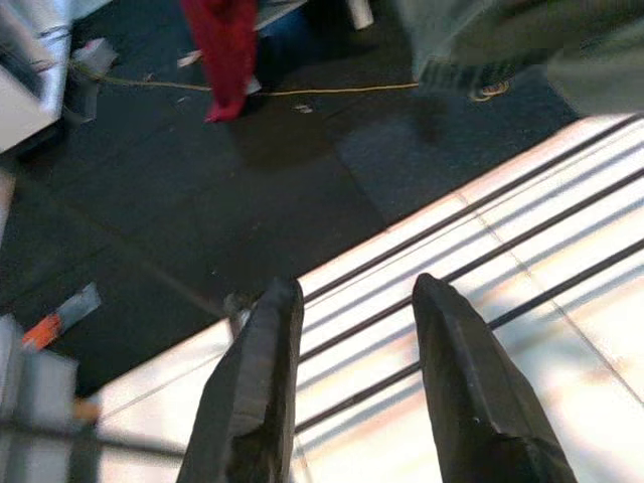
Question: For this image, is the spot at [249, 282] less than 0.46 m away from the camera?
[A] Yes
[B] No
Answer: B

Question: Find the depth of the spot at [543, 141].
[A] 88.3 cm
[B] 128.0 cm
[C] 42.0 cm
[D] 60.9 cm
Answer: A

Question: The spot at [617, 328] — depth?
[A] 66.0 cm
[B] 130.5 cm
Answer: A

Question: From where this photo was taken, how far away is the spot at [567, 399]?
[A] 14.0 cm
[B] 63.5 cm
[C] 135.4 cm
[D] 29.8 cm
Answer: B

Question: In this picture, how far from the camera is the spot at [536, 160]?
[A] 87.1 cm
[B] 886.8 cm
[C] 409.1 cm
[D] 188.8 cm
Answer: A

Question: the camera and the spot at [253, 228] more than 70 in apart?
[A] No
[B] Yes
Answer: A

